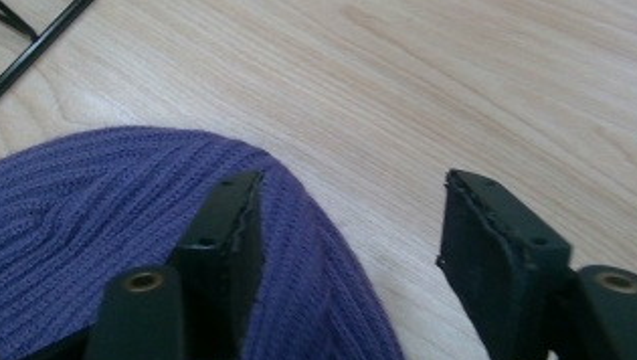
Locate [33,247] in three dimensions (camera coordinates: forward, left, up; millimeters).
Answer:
(148, 97, -23)

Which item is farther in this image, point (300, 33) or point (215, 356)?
point (300, 33)

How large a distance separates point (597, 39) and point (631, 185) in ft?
0.218

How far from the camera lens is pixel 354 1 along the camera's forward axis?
19.7 cm

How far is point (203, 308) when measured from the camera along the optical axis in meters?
0.073

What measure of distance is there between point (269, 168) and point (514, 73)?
11.0 centimetres

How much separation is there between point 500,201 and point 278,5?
5.86 inches

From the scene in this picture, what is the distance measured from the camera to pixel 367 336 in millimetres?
134

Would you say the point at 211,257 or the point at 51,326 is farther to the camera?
the point at 51,326

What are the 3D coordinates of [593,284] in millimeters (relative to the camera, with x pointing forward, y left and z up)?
(65, -41, -15)

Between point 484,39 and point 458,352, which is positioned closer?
point 458,352

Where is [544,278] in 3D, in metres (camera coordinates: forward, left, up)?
(0.069, -0.036, -0.015)

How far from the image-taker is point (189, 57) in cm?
18.9

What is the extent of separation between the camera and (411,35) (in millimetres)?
191

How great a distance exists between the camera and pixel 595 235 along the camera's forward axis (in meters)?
0.162

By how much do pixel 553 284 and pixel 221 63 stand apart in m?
0.157

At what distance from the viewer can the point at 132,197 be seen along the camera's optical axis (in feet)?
0.516

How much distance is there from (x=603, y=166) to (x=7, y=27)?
0.261 meters

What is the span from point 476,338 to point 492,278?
8.4 cm

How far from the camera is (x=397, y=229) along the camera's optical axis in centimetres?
16.3

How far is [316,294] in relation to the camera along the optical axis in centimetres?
13.4

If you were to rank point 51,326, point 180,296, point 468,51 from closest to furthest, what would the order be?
point 180,296 < point 51,326 < point 468,51

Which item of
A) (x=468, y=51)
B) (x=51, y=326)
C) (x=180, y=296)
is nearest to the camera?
(x=180, y=296)
